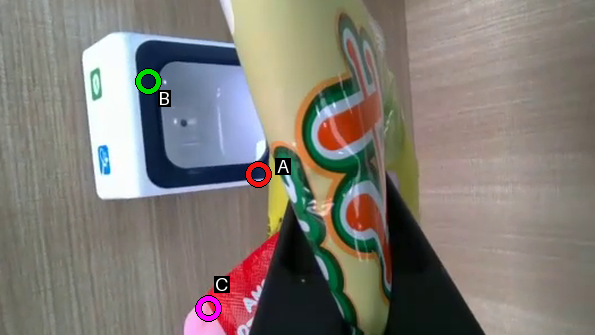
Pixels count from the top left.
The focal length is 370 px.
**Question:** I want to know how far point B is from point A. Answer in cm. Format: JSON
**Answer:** {"value_cm": 10.6}

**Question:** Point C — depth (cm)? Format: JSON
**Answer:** {"value_cm": 12.5}

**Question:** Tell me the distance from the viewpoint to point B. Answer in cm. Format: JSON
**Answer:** {"value_cm": 23.0}

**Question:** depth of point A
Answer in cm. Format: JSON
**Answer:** {"value_cm": 29.5}

